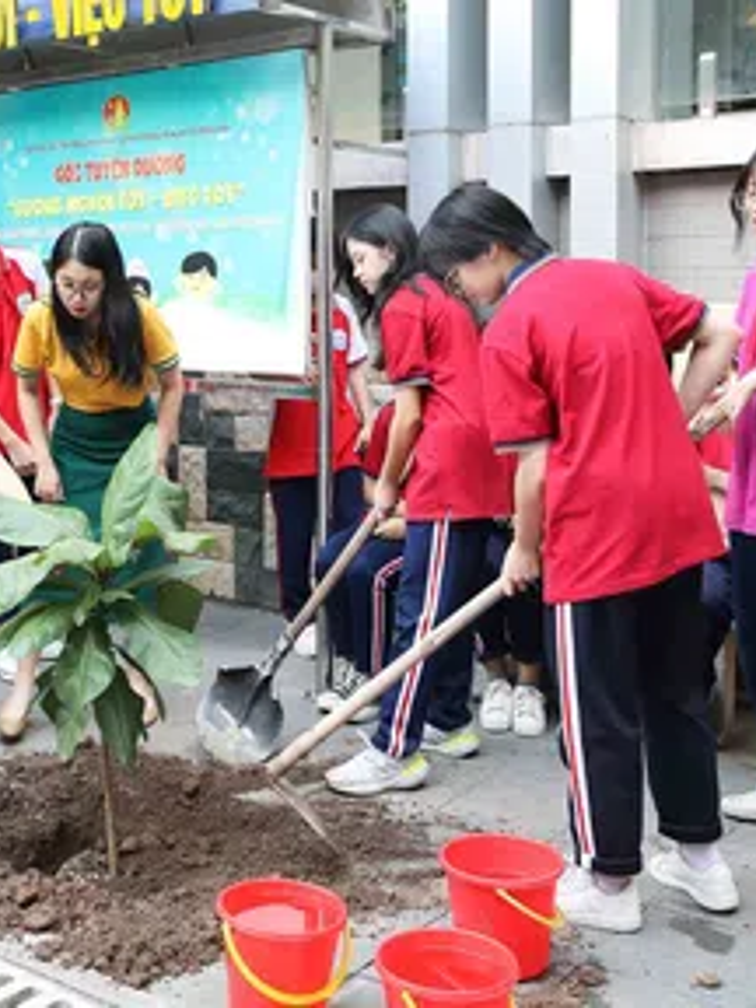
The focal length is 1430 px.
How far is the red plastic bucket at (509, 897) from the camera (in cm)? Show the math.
Edge pixels: (522, 836), (522, 981)
True span ≈ 31.1 cm
Span in the image = 981 - 836 = 145 px
Distance from the camera = focal length × true span / span in the image = 1430 × 31.1 / 145 = 306.7 cm
